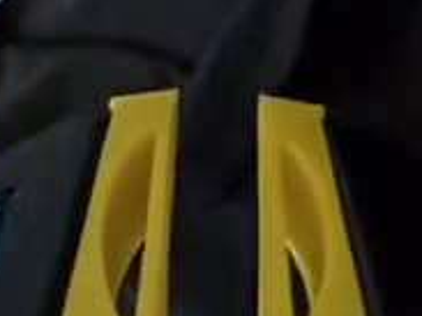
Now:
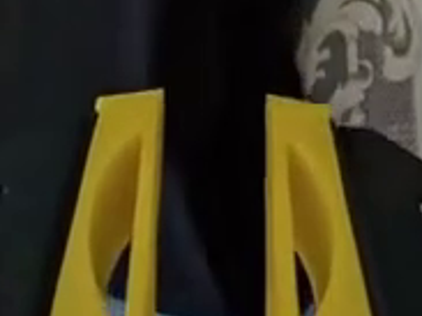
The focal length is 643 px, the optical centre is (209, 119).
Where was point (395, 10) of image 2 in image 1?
out of view
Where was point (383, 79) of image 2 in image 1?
out of view
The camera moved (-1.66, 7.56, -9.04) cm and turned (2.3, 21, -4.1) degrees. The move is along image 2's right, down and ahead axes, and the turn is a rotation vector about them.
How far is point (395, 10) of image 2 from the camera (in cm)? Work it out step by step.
In image 1: out of view, so can't triangulate
Estimated depth ≈ 22.4 cm
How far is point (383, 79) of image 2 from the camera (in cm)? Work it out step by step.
In image 1: out of view, so can't triangulate
Estimated depth ≈ 22.5 cm
